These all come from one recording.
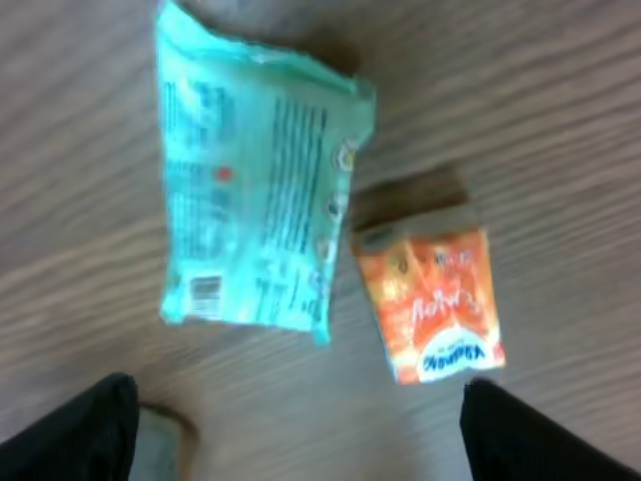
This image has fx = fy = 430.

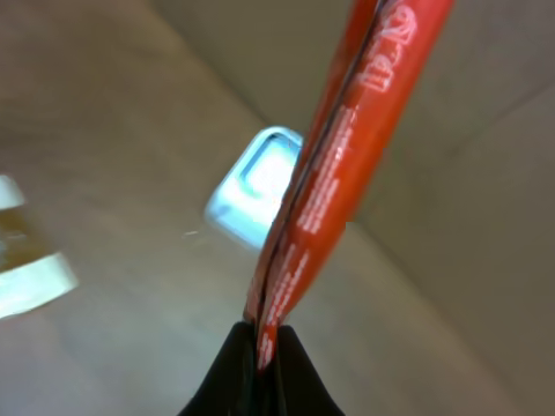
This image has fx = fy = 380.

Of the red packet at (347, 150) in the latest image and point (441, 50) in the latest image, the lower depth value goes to the red packet at (347, 150) in the latest image.
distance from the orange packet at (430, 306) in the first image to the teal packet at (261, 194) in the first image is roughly 8.5 cm
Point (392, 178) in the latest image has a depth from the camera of 46.2 cm.
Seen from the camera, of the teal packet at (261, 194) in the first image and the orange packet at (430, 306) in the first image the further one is the orange packet.
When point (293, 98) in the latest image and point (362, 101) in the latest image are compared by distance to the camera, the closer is point (362, 101) in the latest image.
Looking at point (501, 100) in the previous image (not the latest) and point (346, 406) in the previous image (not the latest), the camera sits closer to point (501, 100) in the previous image (not the latest).
